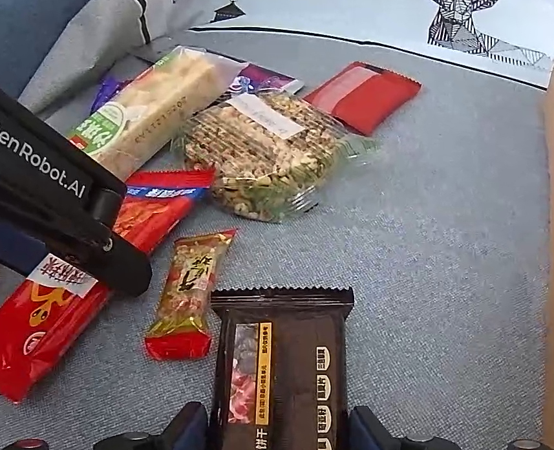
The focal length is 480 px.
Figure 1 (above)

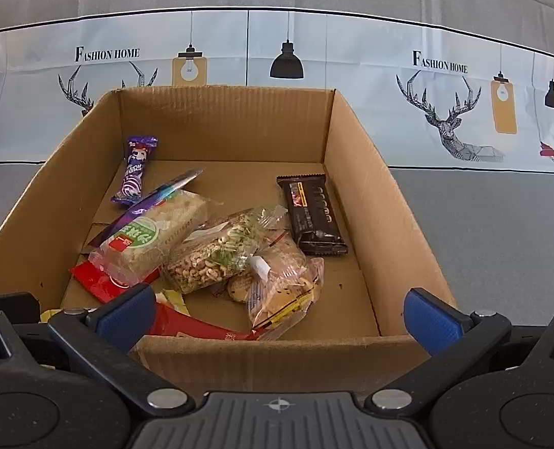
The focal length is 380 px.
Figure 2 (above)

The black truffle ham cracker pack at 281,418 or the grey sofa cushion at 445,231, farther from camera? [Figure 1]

the grey sofa cushion

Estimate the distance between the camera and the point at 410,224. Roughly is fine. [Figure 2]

24 centimetres

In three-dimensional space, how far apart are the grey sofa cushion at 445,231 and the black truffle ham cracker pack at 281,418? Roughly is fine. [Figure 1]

14 centimetres

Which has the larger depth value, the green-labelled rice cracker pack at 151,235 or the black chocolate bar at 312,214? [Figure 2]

the black chocolate bar

